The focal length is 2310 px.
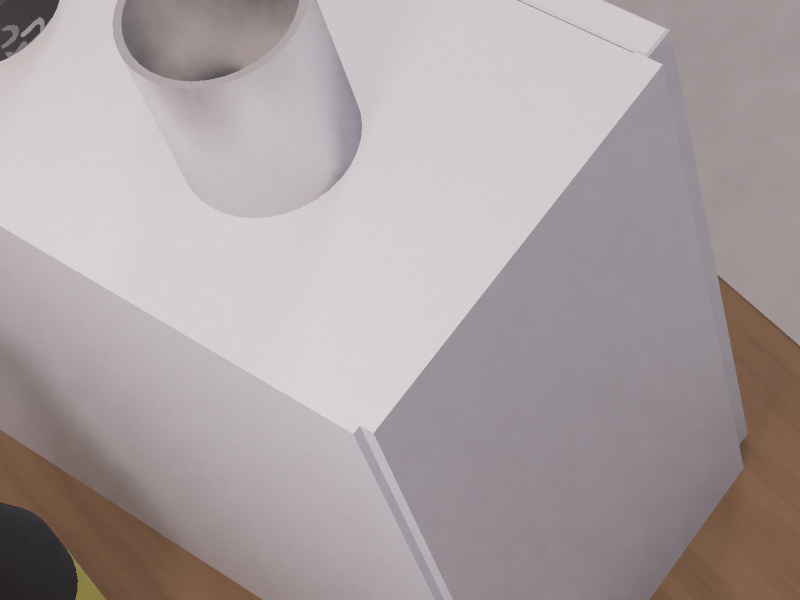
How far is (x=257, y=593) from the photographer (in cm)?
105.7

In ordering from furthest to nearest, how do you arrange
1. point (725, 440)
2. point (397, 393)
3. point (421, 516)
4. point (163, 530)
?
point (163, 530)
point (725, 440)
point (421, 516)
point (397, 393)

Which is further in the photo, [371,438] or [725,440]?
[725,440]

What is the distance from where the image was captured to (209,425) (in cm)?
85.8

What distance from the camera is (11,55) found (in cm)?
85.2

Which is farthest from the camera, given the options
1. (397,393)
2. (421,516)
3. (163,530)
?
(163,530)

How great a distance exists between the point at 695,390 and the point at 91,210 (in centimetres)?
27.8

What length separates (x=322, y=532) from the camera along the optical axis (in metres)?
0.879

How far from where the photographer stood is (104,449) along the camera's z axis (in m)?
1.017

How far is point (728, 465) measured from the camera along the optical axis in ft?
3.363

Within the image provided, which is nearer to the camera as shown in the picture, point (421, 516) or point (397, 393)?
point (397, 393)

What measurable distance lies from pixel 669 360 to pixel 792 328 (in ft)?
4.053

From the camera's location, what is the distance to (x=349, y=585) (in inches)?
36.30

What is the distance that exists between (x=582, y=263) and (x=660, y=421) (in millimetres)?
146

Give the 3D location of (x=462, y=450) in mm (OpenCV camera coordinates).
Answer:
(22, 52, 799)

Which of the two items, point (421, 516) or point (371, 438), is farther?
point (421, 516)

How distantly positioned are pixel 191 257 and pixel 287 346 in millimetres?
53

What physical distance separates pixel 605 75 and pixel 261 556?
29.6 cm

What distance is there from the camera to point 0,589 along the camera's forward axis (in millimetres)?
910

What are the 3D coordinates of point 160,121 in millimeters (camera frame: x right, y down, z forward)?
(-80, -59, 766)

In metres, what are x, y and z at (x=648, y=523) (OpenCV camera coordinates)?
(0.105, 0.095, 0.976)

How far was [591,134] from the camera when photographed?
78.4 cm

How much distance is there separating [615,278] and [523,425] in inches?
2.50
